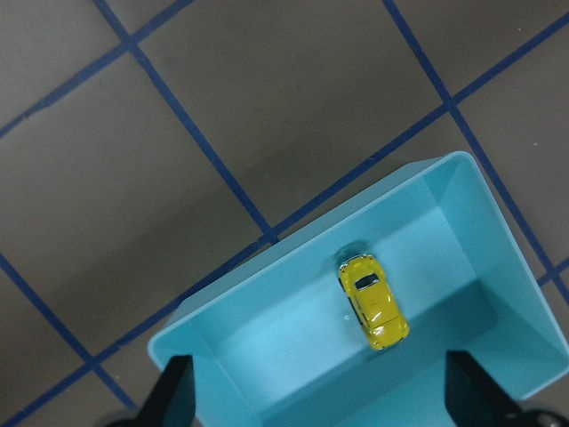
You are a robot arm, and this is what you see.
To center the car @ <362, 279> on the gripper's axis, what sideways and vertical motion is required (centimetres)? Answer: right by 6.5 centimetres, down by 3.9 centimetres
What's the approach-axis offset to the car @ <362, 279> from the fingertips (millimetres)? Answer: 262 millimetres
